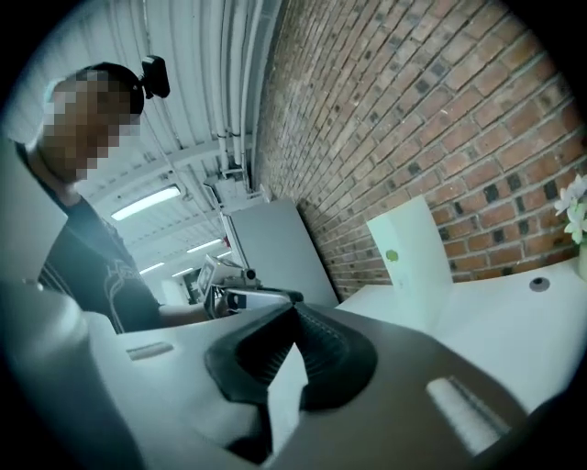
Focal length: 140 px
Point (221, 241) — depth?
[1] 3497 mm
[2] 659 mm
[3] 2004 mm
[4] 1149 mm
[1]

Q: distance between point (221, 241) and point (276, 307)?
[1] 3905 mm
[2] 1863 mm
[1]

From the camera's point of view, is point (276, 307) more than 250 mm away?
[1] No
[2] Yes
[1]

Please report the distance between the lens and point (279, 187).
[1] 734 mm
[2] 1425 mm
[2]

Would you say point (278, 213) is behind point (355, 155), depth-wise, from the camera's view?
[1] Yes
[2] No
[1]

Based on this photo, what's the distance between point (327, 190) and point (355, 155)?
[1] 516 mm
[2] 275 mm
[2]

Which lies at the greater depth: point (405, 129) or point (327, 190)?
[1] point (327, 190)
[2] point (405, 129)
[1]

